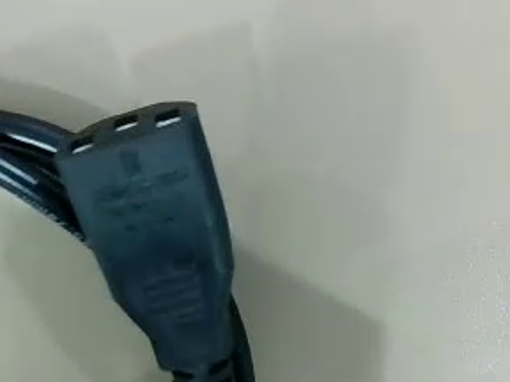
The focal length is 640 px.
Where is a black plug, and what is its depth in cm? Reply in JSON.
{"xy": [139, 172], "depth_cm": 9.5}
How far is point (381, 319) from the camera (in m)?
0.139
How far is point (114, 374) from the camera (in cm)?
14.4
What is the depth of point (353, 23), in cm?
11.7
